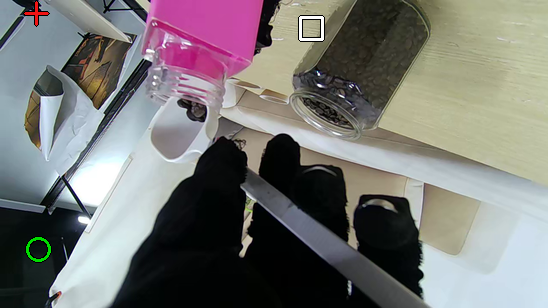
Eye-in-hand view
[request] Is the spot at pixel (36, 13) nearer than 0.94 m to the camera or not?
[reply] no
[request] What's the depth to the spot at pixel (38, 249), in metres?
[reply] 2.30 m
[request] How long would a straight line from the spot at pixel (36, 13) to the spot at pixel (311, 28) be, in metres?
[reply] 2.56 m
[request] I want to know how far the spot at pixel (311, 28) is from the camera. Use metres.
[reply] 0.37 m
